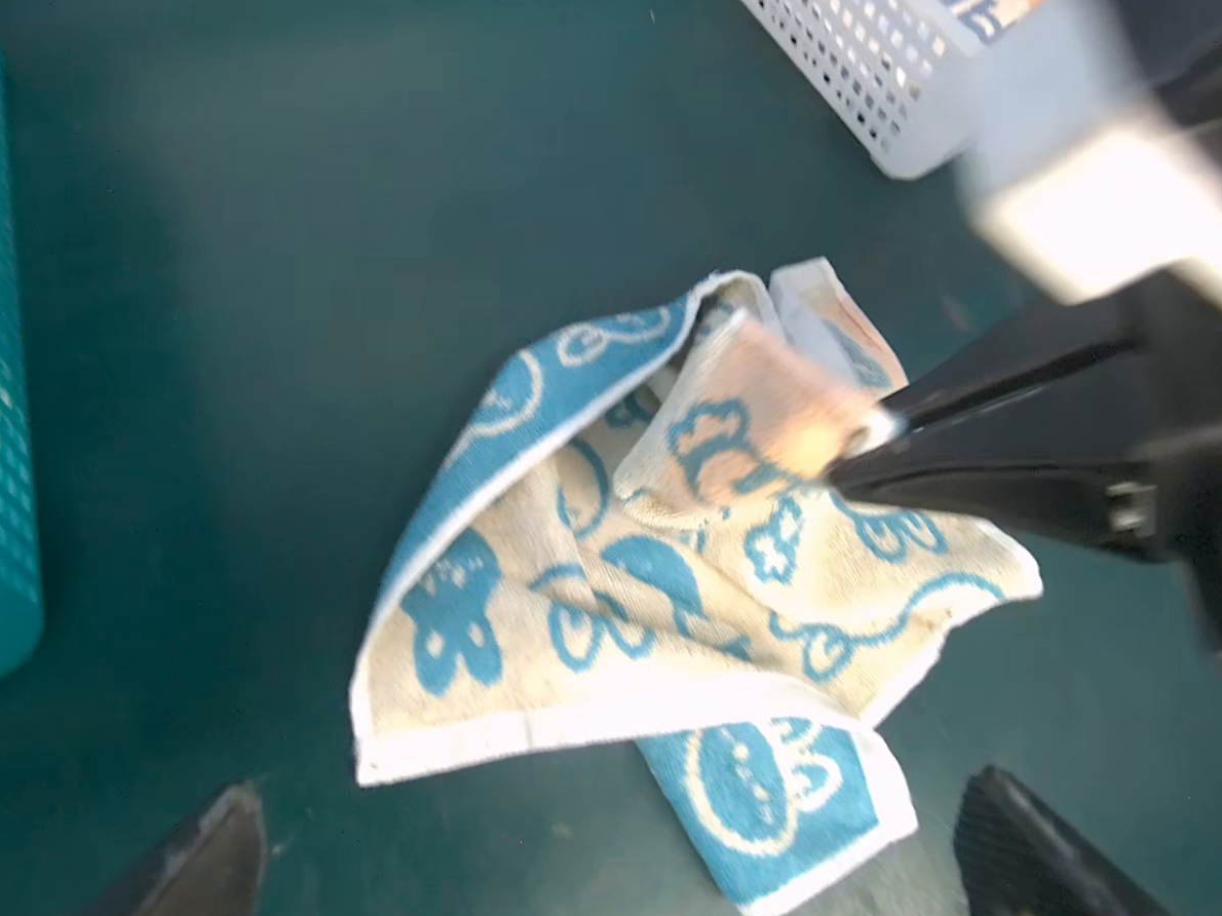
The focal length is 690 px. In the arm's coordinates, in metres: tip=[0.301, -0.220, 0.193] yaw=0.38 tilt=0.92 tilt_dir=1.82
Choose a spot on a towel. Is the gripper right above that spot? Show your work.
Towel: pixel (634, 582)
Going straight down, the gripper lands at: (521, 775)
Error right in the picture ≈ 0.042 m
Error up in the picture ≈ 0.066 m
Picture right, in the arm's axes = (cos(yaw), sin(yaw)) = (cos(0.38), sin(0.38)) = (0.929, 0.371)
Picture up, in the arm's axes = (-sin(yaw), cos(yaw)) = (-0.371, 0.929)
Move = error right · picture right + error up · picture up = 0.042 · (0.929, 0.371) + 0.066 · (-0.371, 0.929) = (0.015, 0.077) m
Goal = tip + move = (0.301, -0.220) + (0.015, 0.077) = (0.316, -0.143) m
Length of the move = √(0.015² + 0.077²) = 0.078 m
Lined up (within 0.02 m)? 0.078 ≥ 0.02, so no
